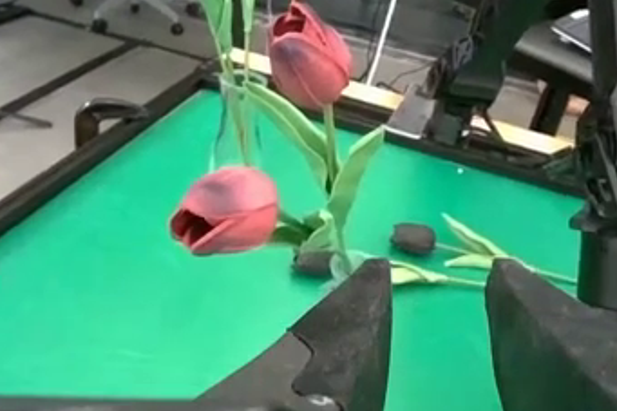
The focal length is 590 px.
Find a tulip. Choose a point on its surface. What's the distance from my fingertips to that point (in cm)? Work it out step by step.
Where the fingertips would meet: at (423, 290), depth: about 11.0 cm
Tulip: at (225, 218), depth: about 20.8 cm
Ahead = object depth - fingertip depth = 20.8 - 11.0 = 9.8 cm
Right of the fingertips: about -6.1 cm
Down from the fingertips: about -0.8 cm
Straight-line distance = sqrt(ahead^2 + right^2 + down^2) = sqrt(9.8^2 + (-6.1)^2 + (-0.8)^2) = 11.6 cm
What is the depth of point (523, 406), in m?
0.082
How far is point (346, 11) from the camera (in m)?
3.188
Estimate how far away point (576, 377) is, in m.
0.064
